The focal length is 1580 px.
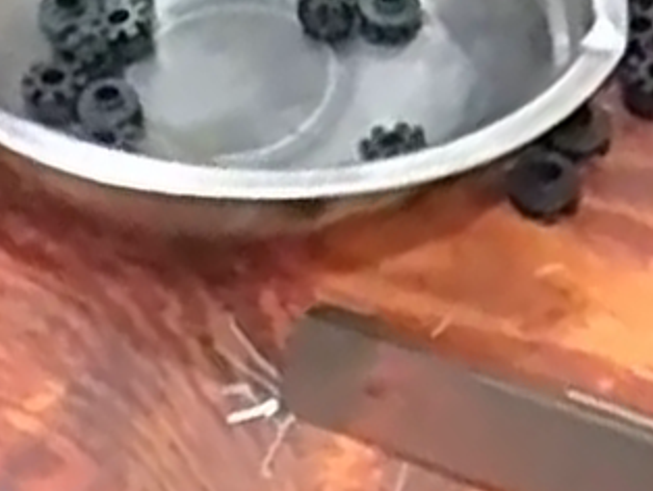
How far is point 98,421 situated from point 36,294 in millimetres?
47

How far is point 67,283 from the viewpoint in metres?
0.44

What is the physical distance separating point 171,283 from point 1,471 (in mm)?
69

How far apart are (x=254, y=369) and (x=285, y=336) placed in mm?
12

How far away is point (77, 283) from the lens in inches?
17.37

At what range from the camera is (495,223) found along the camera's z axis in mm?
441

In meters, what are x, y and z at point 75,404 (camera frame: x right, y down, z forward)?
(-0.066, 0.042, 0.415)

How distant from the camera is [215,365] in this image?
0.42 m

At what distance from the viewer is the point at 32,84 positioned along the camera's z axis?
46.7cm

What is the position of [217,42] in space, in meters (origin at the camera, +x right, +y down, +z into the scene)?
(-0.035, -0.064, 0.496)

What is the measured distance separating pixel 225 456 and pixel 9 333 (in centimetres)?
7.3

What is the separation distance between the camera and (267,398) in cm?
41.4

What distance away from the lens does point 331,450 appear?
0.40m

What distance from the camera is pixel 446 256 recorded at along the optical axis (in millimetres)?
438

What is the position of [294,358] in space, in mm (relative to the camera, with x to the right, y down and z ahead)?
(-8, 29, 410)

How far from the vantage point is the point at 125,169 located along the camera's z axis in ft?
1.24

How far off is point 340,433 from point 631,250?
9.7 cm
